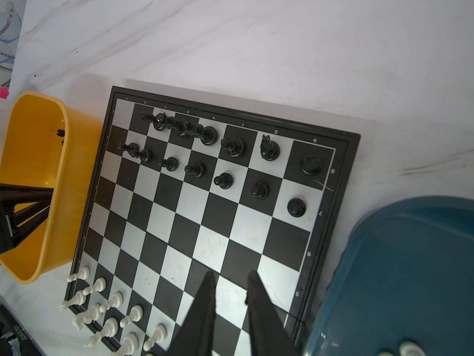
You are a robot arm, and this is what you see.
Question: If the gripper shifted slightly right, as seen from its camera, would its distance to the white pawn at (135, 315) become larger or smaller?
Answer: larger

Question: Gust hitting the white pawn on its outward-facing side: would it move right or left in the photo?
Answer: right

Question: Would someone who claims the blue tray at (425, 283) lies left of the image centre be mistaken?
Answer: yes

